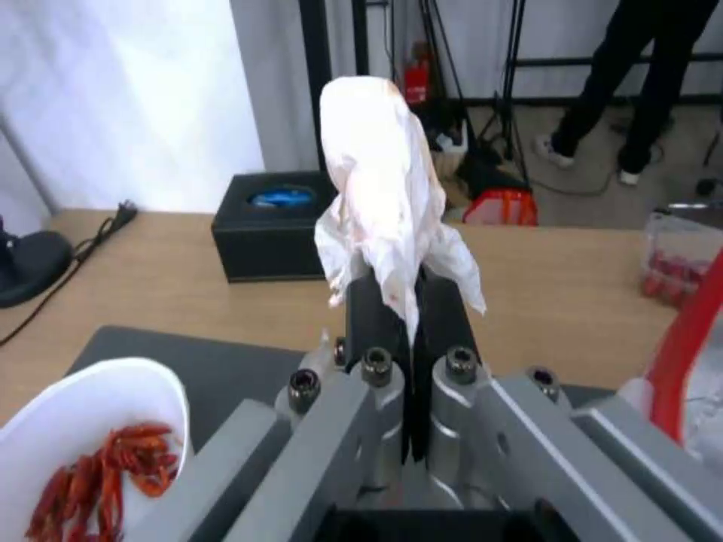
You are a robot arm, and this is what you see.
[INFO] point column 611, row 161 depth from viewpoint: 219.1cm
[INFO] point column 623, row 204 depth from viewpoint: 195.7cm
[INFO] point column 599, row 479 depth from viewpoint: 6.1cm
